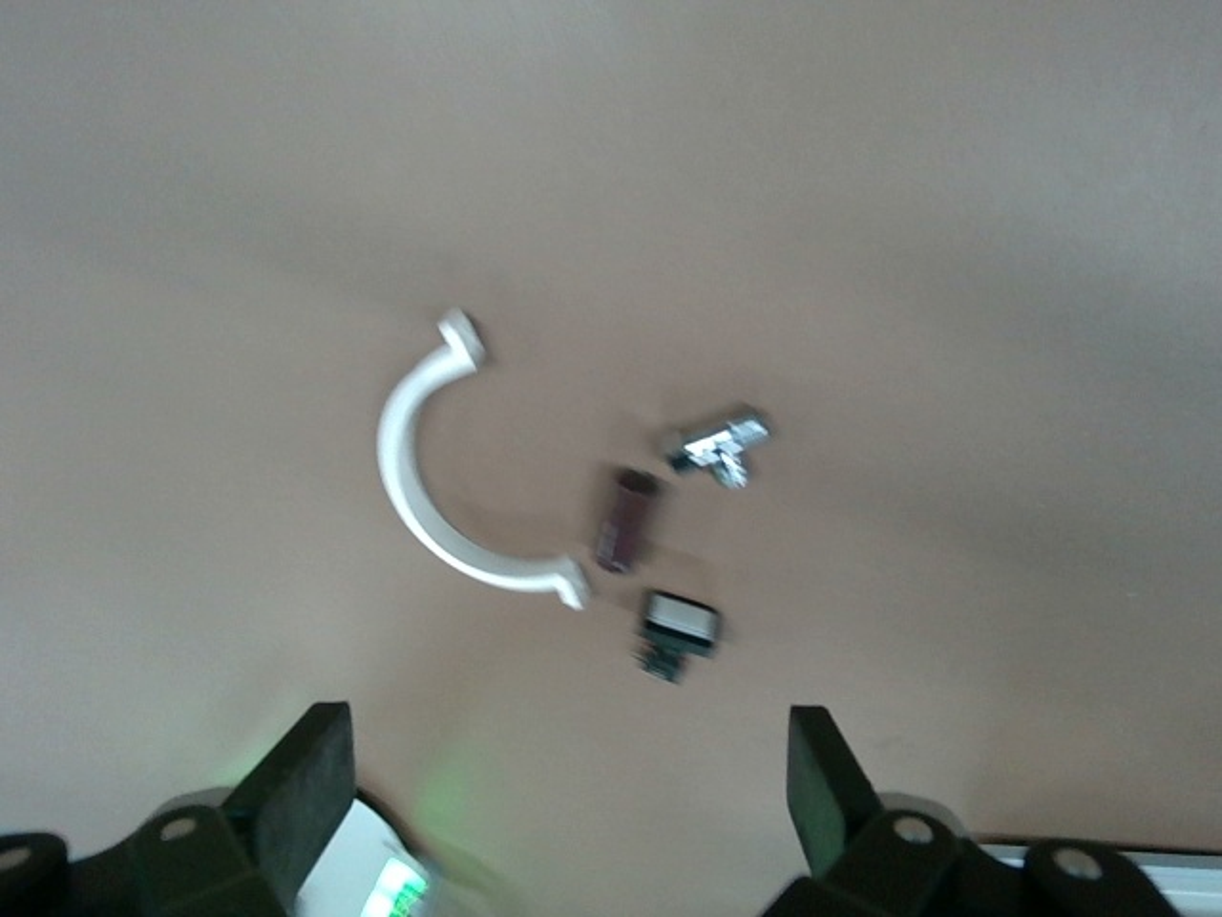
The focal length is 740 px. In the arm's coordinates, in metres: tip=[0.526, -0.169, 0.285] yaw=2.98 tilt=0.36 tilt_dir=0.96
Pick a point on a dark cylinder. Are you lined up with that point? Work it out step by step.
Dark cylinder: at (621, 533)
Where the gripper would land: (679, 371)
Offset right in the image ≈ -0.033 m
Offset up in the image ≈ -0.098 m
Image right, in the arm's axes = (cos(yaw), sin(yaw)) = (cos(2.98), sin(2.98)) = (-0.987, 0.161)
Image up, in the arm's axes = (-sin(yaw), cos(yaw)) = (-0.161, -0.987)
Move = offset right × image right + offset up × image up = -0.033 × (-0.987, 0.161) + (-0.098) × (-0.161, -0.987) = (0.048, 0.091) m
New position = tip + move = (0.526, -0.169) + (0.048, 0.091) = (0.574, -0.078) m
Length of the move = √(0.048² + 0.091²) = 0.103 m
Lined up (within 0.02 m)? 0.103 ≥ 0.02, so no
